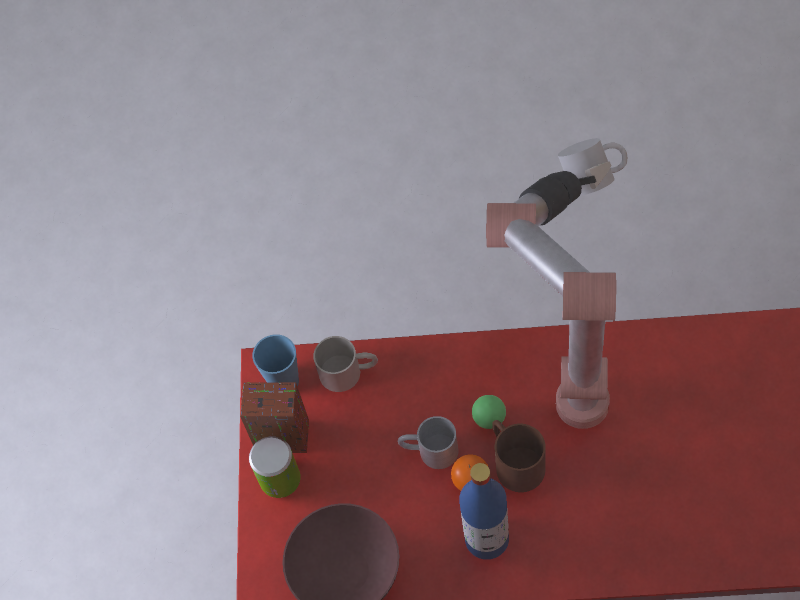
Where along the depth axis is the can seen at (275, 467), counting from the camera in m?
2.45 m.

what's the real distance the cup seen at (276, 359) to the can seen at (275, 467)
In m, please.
0.25 m.

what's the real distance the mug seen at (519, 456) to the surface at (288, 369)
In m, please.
0.44 m.

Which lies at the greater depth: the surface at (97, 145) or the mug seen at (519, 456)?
The surface at (97, 145).

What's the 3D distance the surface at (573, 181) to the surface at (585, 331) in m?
0.31 m.

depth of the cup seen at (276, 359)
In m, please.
2.63 m.

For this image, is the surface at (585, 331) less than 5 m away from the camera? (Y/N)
Y.

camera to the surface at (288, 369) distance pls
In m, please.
2.54 m.

